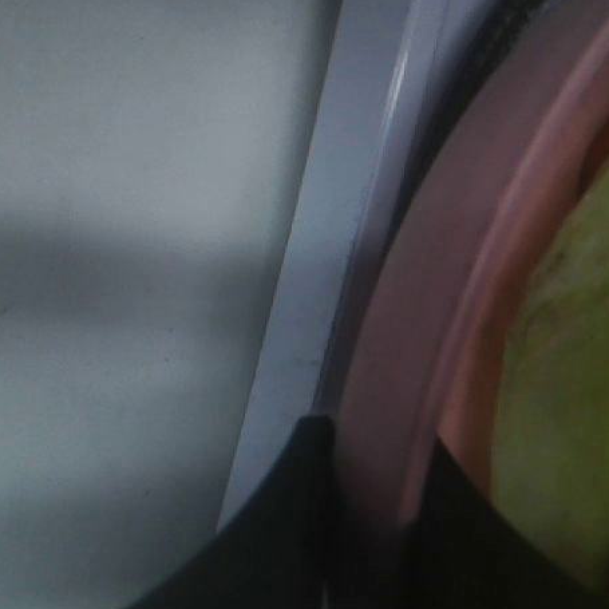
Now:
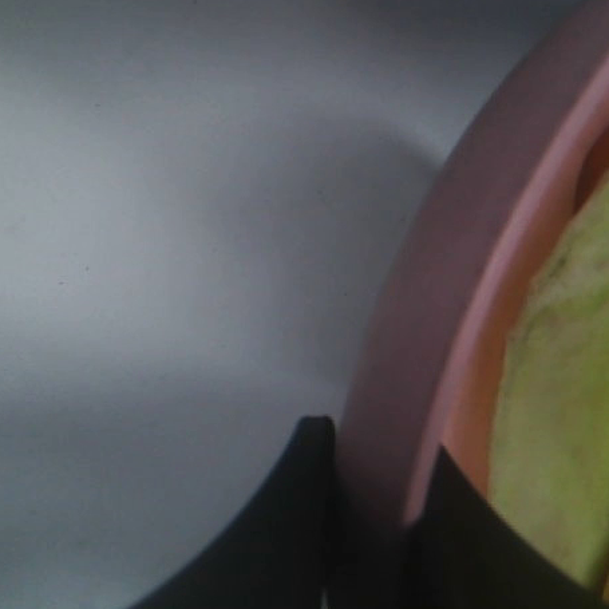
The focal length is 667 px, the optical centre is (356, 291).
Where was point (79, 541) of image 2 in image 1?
out of view
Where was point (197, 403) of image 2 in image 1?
out of view
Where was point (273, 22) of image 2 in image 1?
out of view
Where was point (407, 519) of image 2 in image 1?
on the gripper
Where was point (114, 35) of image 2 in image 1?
out of view
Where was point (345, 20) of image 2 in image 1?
out of view
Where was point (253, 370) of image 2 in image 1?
out of view
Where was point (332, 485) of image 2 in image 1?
on the gripper
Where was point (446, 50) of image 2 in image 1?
out of view
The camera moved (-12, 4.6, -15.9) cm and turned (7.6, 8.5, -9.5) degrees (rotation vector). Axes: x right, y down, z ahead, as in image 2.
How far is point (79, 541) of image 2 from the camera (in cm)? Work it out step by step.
In image 1: out of view, so can't triangulate
Depth ≈ 23.6 cm
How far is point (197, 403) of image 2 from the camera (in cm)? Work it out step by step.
In image 1: out of view, so can't triangulate
Depth ≈ 25.3 cm
